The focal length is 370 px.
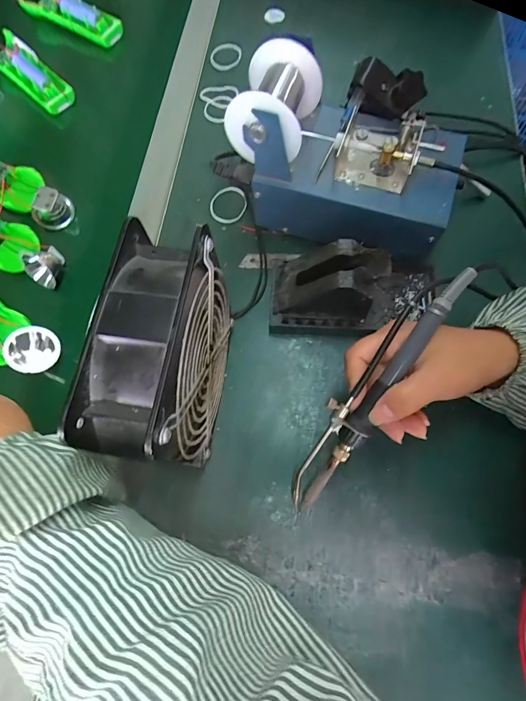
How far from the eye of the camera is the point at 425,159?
1.065 ft

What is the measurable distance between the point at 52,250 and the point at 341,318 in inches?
12.20

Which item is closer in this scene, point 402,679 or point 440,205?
point 402,679

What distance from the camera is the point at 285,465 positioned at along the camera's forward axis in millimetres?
329

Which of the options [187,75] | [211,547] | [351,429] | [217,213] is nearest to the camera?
[351,429]

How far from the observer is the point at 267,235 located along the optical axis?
41.0 cm

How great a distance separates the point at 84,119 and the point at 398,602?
137.7 cm

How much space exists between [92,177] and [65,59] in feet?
1.875

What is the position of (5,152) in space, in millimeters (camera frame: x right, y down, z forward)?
(-475, -366, 685)

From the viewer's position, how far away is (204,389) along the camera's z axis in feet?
0.928

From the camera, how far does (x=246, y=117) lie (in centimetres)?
30.1

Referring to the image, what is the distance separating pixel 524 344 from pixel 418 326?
0.288 feet

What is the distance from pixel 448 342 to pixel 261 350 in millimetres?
167

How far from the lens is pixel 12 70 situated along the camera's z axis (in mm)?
508

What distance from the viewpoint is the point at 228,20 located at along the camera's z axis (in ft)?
2.076

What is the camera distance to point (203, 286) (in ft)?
0.824

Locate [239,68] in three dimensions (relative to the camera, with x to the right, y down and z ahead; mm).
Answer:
(-33, -409, 538)

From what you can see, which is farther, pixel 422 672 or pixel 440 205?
pixel 440 205

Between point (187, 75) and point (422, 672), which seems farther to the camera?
point (187, 75)

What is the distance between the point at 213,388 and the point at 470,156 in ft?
1.319

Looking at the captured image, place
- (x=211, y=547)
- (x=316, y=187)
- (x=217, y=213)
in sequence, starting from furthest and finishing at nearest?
(x=217, y=213), (x=316, y=187), (x=211, y=547)

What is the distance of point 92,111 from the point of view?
1.096 meters

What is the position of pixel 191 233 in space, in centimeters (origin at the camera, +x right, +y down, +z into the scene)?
(-8.0, -13.1, 41.6)
